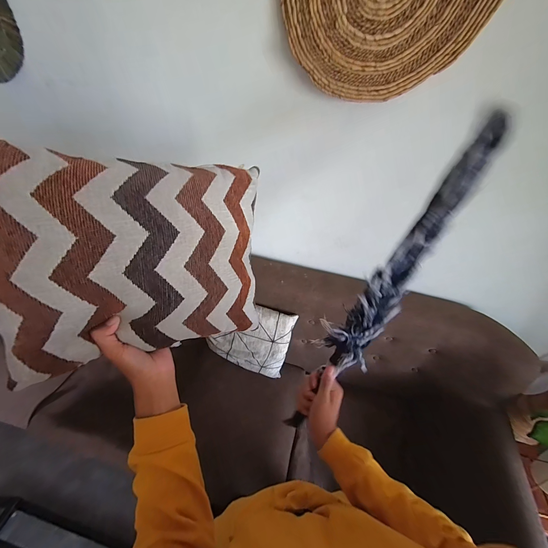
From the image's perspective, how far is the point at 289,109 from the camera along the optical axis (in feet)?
2.23

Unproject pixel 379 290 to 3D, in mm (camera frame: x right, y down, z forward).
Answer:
(167, 26, 402)

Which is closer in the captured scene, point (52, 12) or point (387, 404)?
point (52, 12)

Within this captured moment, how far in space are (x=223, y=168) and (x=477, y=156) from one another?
0.37 m

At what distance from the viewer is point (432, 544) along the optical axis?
33.7 centimetres

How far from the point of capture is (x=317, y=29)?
0.47 metres

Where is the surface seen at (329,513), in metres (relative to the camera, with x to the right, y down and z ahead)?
(0.078, 0.335, 0.354)

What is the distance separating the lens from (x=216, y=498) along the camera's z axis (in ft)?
2.88

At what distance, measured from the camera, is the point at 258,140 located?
0.75 m

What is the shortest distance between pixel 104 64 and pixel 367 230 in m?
0.82

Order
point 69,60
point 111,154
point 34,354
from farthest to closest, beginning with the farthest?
point 111,154
point 69,60
point 34,354

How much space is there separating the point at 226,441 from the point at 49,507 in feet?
3.02

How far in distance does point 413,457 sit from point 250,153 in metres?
1.23

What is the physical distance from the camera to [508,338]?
791mm

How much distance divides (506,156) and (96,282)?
4.107 ft

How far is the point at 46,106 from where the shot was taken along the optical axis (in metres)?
0.73

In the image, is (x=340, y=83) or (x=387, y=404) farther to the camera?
(x=387, y=404)

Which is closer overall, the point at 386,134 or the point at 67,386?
the point at 386,134

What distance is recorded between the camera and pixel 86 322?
0.994ft

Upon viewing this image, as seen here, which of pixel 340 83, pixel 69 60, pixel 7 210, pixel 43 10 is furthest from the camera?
pixel 69 60

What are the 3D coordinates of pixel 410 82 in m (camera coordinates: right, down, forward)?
(0.272, -0.382, 0.504)

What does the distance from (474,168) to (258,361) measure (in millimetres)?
893

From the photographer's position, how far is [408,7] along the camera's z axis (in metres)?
0.43
